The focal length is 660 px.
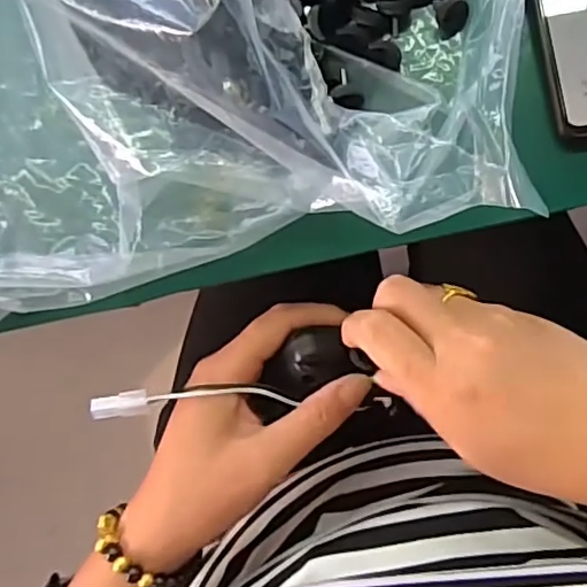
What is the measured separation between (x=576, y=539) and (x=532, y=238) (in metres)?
0.280

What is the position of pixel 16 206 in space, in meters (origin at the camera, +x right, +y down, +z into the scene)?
(-0.120, -0.042, 0.314)

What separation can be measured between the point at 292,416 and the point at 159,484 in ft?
0.226

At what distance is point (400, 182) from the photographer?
0.260m

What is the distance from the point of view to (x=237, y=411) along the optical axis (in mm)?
335

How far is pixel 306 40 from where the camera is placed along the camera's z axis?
0.266 metres

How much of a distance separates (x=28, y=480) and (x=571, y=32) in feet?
4.517

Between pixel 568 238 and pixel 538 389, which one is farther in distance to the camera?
pixel 568 238

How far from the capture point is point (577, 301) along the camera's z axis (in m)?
0.519

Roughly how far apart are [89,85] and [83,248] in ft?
0.236

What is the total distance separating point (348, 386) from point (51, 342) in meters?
1.144

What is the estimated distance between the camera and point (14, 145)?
321 mm

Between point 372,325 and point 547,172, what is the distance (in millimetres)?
106

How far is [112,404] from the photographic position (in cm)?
33.1

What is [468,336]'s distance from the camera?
0.275 meters

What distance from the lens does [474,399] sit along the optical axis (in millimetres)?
268

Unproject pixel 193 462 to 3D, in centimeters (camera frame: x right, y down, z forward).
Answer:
(-4.2, 7.6, 33.0)

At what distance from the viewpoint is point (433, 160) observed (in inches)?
10.28

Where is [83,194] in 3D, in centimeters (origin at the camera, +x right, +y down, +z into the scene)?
(-9.2, -4.7, 31.4)
